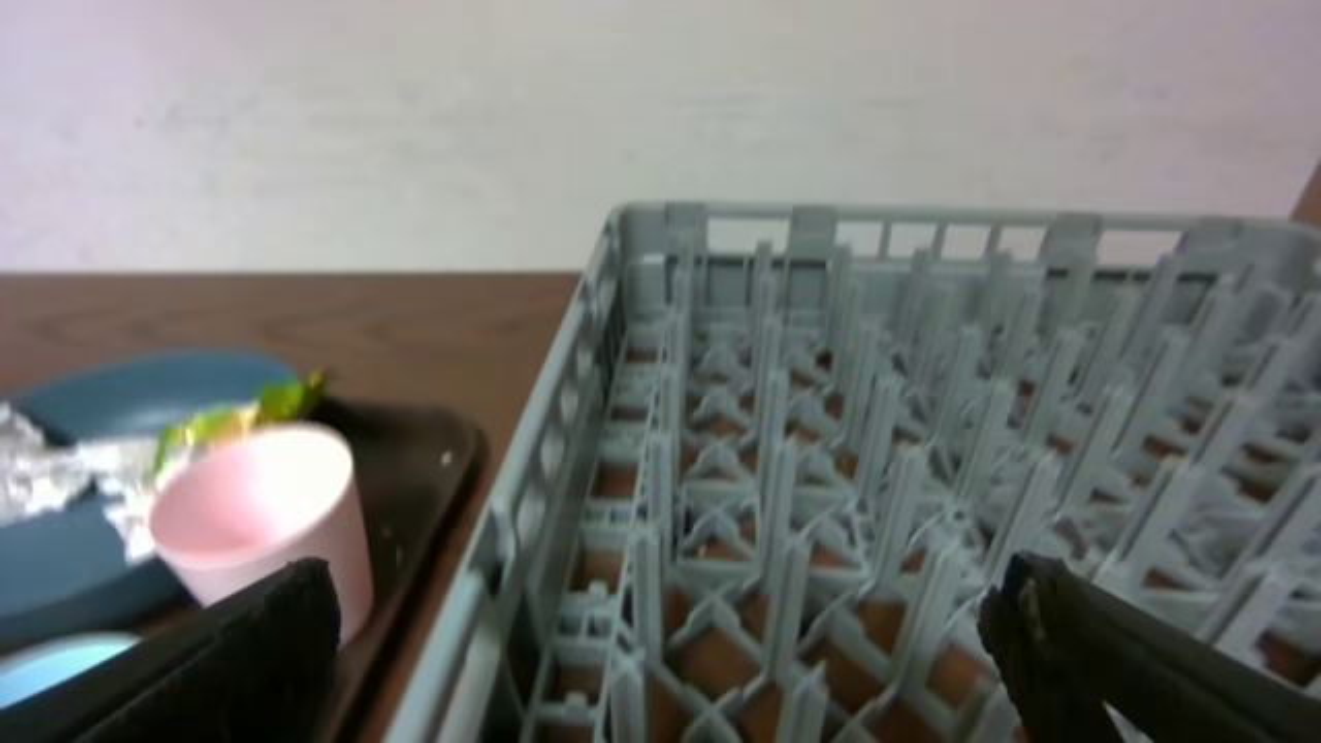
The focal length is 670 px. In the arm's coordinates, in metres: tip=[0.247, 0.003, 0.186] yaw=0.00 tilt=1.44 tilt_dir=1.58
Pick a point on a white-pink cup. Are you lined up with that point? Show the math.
White-pink cup: at (259, 508)
Going straight down, the gripper lands: below the picture
Gap right in the picture ≈ -0.182 m
Gap up in the picture ≈ 0.155 m
Picture right, in the arm's axes = (cos(yaw), sin(yaw)) = (cos(0.00), sin(0.00)) = (1.000, 0.000)
Picture up, in the arm's axes = (-sin(yaw), cos(yaw)) = (0.000, 1.000)
Move = gap right * picture right + gap up * picture up = -0.182 * (1.000, 0.000) + 0.155 * (0.000, 1.000) = (-0.182, 0.155) m
New position = tip + move = (0.247, 0.003) + (-0.182, 0.155) = (0.065, 0.158) m
Distance to move = sqrt((-0.182)^2 + 0.155^2) = 0.239 m
Lined up (within 0.02 m)? 0.239 >= 0.02, so no
